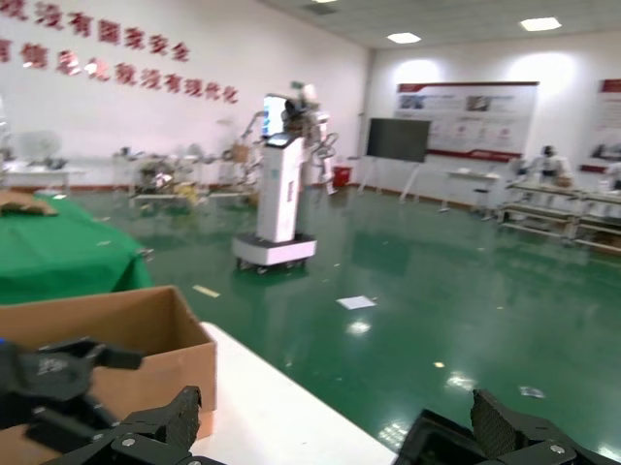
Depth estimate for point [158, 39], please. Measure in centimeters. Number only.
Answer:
579.5
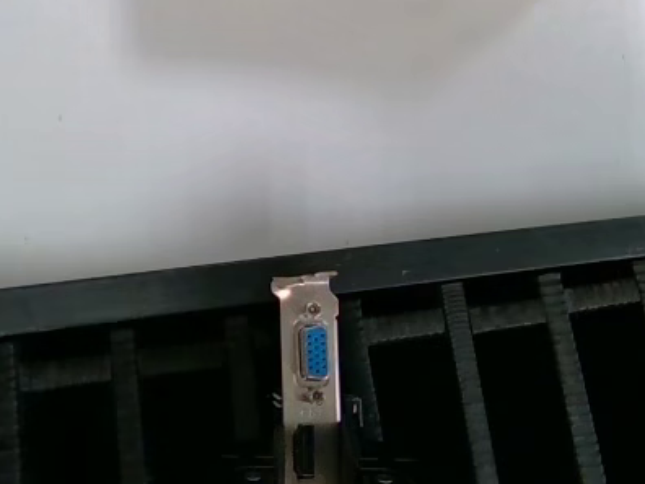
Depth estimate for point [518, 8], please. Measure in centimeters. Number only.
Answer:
39.3
